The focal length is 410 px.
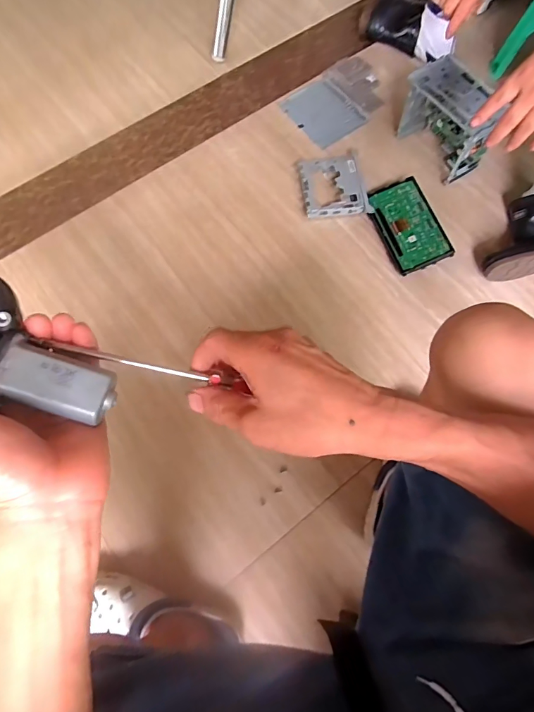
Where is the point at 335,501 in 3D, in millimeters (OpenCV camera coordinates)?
(123, 261, 739)

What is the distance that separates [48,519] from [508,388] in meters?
0.326

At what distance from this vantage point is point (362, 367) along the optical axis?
83.4cm

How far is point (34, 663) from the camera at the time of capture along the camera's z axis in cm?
21.2

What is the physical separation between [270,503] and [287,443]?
0.516m

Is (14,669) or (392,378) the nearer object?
(14,669)

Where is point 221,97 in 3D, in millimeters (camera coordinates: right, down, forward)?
(-111, -629, 1003)

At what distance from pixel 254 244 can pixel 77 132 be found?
21.08 inches

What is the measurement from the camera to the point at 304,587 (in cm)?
70.3

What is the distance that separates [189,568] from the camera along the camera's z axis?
0.692 meters

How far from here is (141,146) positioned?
0.978m

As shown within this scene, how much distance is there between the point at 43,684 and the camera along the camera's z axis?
0.213 meters

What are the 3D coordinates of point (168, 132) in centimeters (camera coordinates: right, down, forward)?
(-23.8, -53.7, 98.8)

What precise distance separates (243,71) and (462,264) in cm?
75.2

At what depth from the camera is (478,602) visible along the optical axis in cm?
34.0

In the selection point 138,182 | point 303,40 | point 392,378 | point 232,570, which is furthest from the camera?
point 303,40

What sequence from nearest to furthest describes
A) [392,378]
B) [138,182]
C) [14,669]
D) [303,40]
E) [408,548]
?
1. [14,669]
2. [408,548]
3. [392,378]
4. [138,182]
5. [303,40]

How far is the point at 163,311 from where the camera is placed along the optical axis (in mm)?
842

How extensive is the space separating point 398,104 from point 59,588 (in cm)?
117.3

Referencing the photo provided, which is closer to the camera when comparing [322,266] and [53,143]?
[322,266]

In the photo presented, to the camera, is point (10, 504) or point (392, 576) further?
point (392, 576)

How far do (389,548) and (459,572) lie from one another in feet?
0.326

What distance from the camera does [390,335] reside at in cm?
84.0
